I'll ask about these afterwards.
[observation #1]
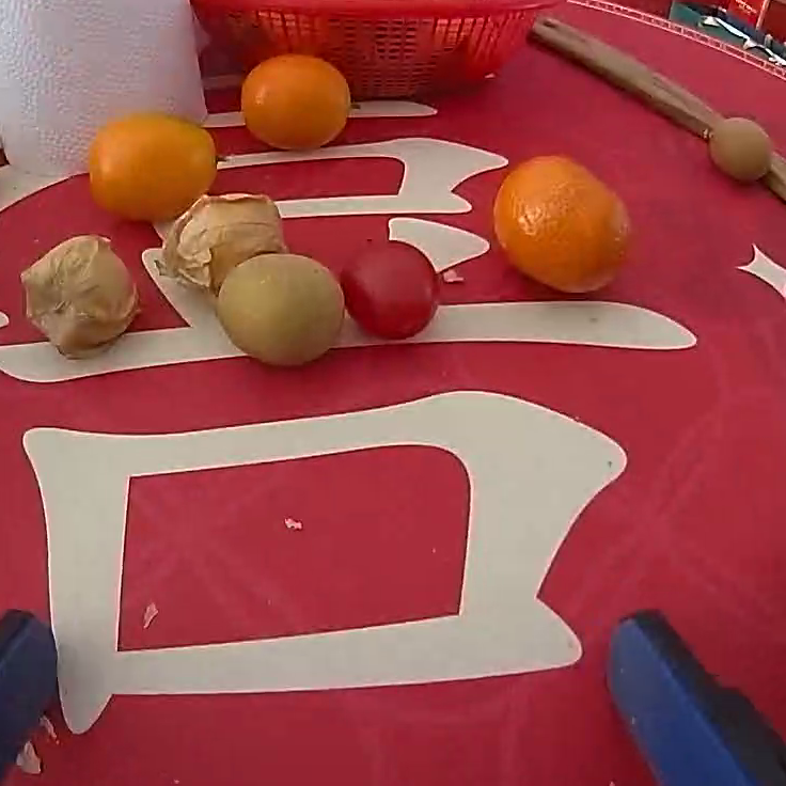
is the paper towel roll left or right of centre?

left

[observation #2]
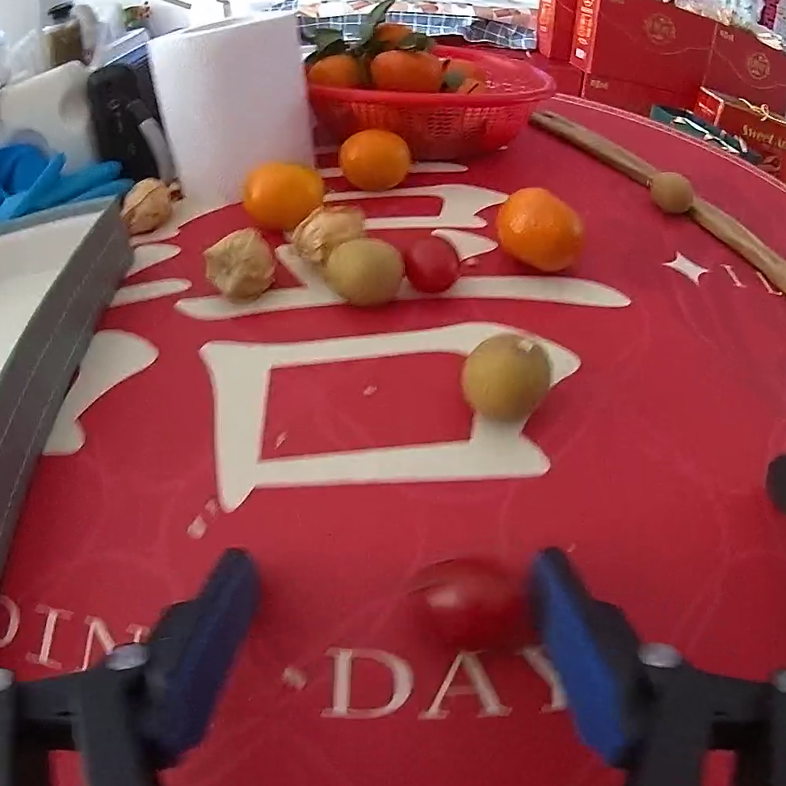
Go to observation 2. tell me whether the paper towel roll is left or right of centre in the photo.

left

